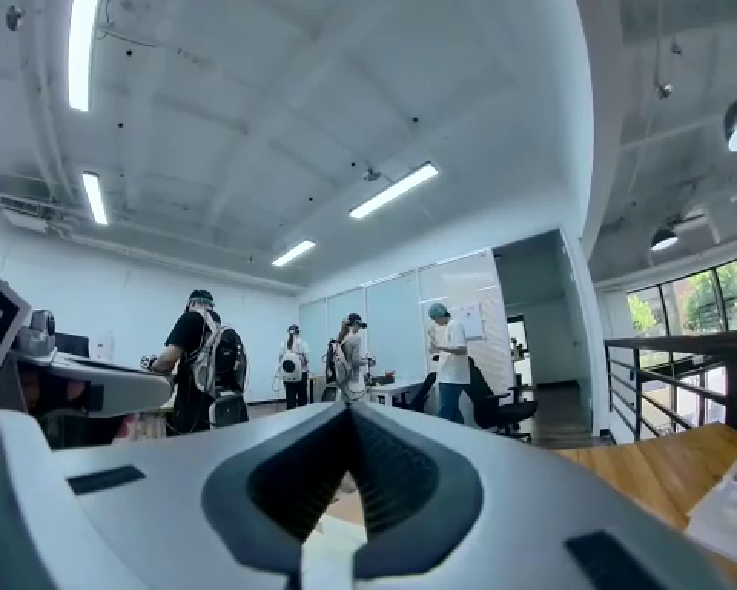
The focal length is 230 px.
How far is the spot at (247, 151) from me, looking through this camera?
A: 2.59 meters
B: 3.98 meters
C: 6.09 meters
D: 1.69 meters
A

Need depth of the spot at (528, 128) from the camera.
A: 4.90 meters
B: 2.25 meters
B

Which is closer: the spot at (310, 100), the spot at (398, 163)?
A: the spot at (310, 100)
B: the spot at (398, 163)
A

